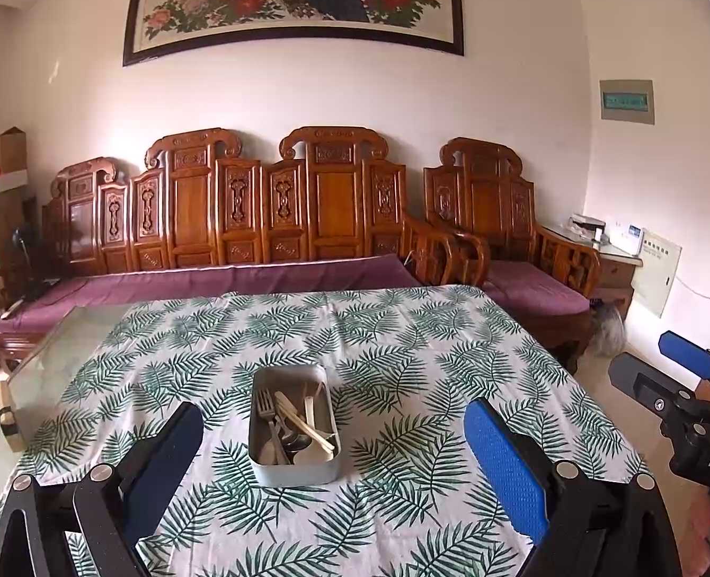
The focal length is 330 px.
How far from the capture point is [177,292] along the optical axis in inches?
45.90

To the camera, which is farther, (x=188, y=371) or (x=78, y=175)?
(x=78, y=175)

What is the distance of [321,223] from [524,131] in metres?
1.319

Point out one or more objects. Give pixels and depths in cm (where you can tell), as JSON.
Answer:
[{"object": "rectangular metal tin", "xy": [293, 472], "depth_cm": 35.4}, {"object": "metal fork", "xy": [265, 407], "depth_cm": 48.9}, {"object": "small block", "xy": [9, 411]}, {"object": "carved wooden sofa", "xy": [239, 215], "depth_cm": 145.0}, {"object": "armchair", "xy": [509, 226], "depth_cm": 165.7}, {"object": "leaf-print tablecloth", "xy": [388, 353], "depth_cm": 67.1}]

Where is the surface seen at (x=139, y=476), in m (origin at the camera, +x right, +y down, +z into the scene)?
(-0.057, 0.049, 0.062)

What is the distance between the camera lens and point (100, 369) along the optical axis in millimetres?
537

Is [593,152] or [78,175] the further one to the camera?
[593,152]

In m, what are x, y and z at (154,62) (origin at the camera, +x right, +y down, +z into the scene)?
(-0.995, -1.205, 1.142)

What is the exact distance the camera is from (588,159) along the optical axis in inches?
66.52

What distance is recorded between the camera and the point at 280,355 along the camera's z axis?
0.649 m

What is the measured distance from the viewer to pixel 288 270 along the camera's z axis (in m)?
1.390

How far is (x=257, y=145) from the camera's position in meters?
1.430

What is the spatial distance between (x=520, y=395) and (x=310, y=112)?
146.5cm

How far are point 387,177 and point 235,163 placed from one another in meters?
0.733

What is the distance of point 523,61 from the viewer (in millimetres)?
1415

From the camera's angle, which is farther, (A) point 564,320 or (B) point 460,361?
(A) point 564,320

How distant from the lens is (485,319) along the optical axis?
2.715ft

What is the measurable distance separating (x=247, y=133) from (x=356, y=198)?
2.050 feet
